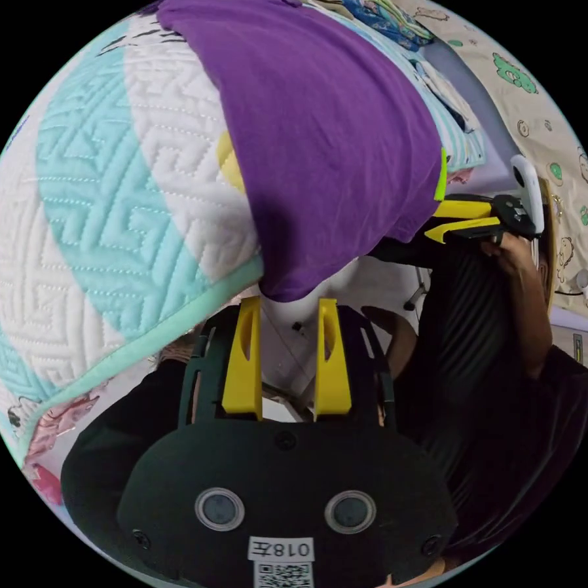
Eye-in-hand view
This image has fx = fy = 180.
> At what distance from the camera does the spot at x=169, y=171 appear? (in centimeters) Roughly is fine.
7cm
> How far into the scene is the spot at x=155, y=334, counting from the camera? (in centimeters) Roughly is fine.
10cm
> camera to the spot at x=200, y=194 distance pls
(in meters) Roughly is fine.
0.08m
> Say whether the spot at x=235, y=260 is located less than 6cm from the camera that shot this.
no
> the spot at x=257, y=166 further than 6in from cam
no
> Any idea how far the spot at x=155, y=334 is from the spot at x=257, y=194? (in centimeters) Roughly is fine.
11cm
